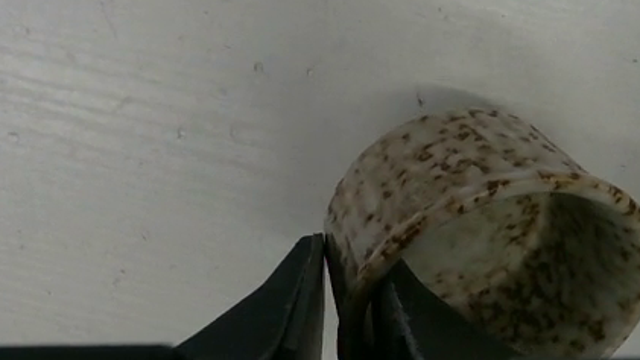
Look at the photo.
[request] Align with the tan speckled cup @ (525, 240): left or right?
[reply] right
